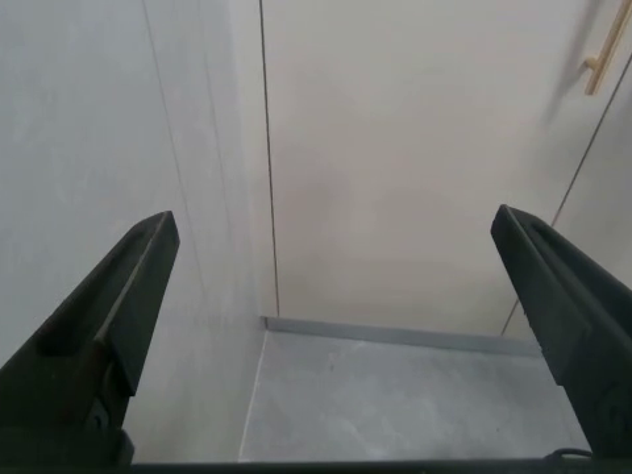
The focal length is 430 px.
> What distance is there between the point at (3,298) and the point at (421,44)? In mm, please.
440 mm
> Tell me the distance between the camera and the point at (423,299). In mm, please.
720 mm
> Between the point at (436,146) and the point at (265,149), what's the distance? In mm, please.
218 mm
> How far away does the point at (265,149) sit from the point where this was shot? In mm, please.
554 mm
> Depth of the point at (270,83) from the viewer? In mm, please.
495 mm
